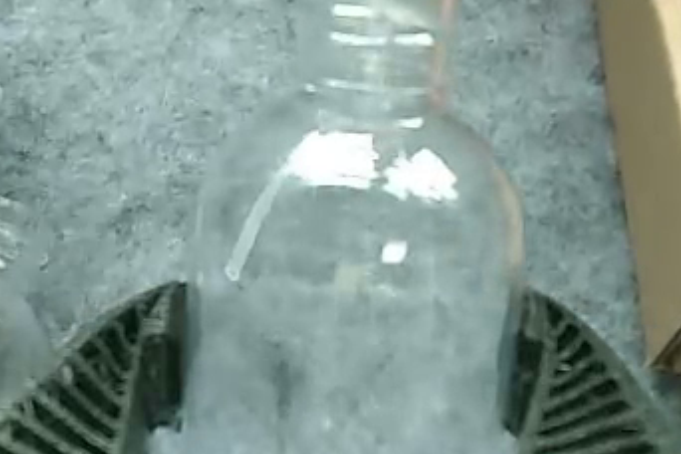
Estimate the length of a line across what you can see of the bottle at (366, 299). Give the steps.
Actual span ≈ 4.0 cm
Endpoints: (194, 286), (506, 310)
Span in the image = √((506 − 194)² + (310 − 286)²) = 313 px
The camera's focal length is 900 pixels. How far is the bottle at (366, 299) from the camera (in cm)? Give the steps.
Distance from the camera = focal length × actual span / span in the image = 900 × 4.0 / 313 = 11.5 cm
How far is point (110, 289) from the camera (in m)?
0.19
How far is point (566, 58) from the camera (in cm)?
21.0
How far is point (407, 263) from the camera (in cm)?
10.8
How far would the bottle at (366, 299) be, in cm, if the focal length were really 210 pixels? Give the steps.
Distance from the camera = focal length × actual span / span in the image = 210 × 4.0 / 313 = 2.7 cm
